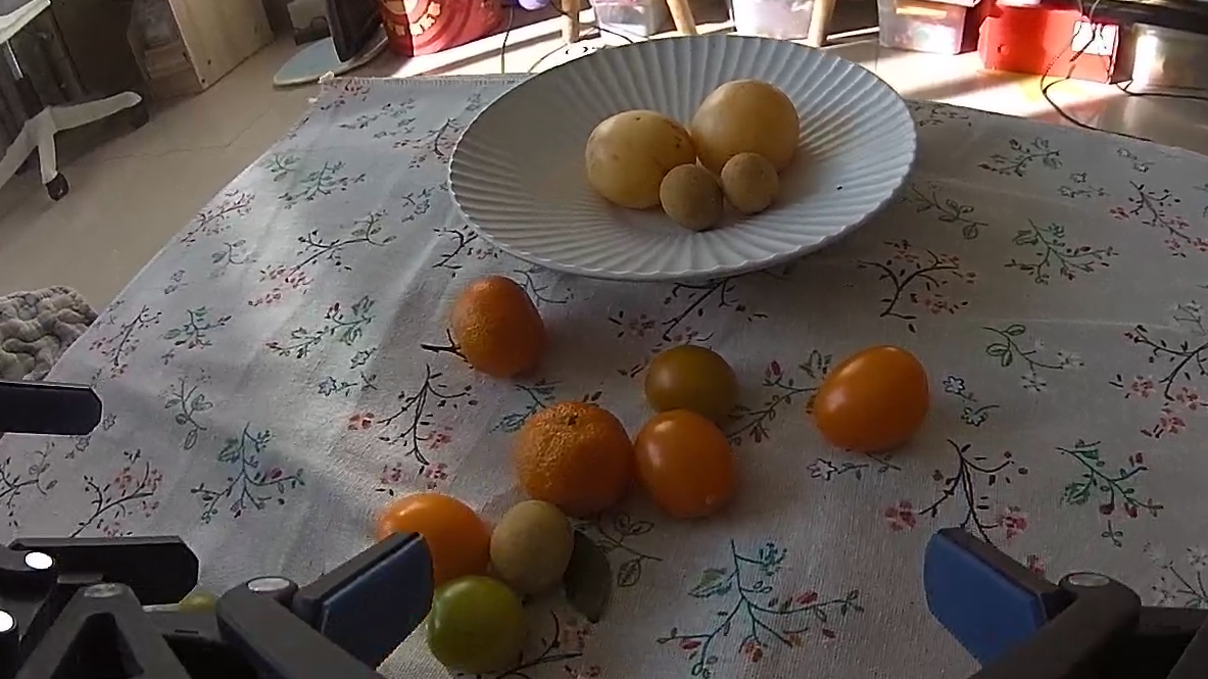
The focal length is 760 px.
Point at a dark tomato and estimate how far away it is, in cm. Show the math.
Pixel: (692, 383)
Opposite edges: (645, 373), (737, 390)
Size in the image = sqrt((737 - 645)^2 + (390 - 373)^2) = 94 px
Actual size: about 3.1 cm
Distance = focal length * actual size / size in the image = 760 * 3.1 / 94 = 25.1 cm
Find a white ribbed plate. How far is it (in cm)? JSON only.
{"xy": [520, 197], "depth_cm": 32.5}
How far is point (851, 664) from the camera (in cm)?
19.2
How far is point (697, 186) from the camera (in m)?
0.32
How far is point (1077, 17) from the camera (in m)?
0.99
